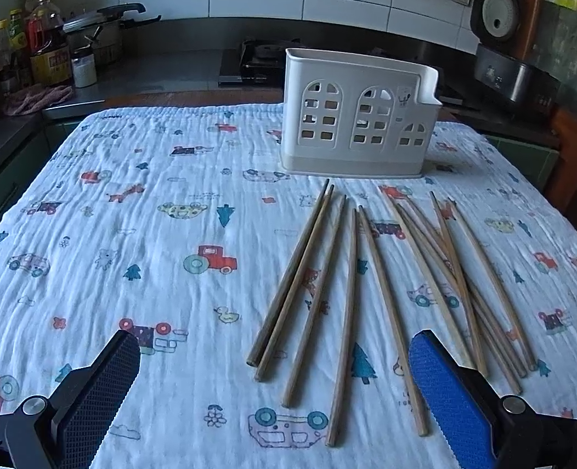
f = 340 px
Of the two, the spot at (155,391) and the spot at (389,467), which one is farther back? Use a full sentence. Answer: Of the spot at (155,391) and the spot at (389,467), the camera is farther from the spot at (155,391).
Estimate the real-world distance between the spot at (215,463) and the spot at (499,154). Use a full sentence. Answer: Measured in 3D, the distance from the spot at (215,463) to the spot at (499,154) is 66.7 cm.
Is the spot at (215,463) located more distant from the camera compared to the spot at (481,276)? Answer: No
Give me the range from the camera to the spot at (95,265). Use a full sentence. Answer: From the viewpoint of this photo, the spot at (95,265) is 26.6 cm away.
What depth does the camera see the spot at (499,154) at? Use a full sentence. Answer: The distance between the lens and the spot at (499,154) is 55.6 cm.
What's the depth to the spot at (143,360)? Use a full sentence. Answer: In camera coordinates, the spot at (143,360) has a depth of 20.8 cm.
